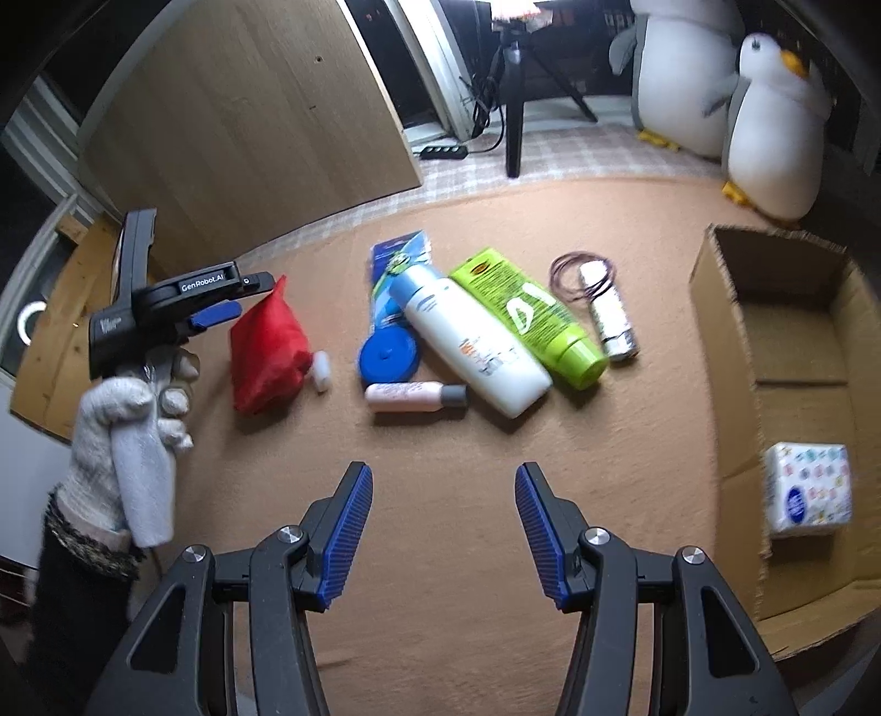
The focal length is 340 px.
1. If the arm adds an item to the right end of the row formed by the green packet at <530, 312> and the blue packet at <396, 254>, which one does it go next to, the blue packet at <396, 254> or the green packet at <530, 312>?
the green packet
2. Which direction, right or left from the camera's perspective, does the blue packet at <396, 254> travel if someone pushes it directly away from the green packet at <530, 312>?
left
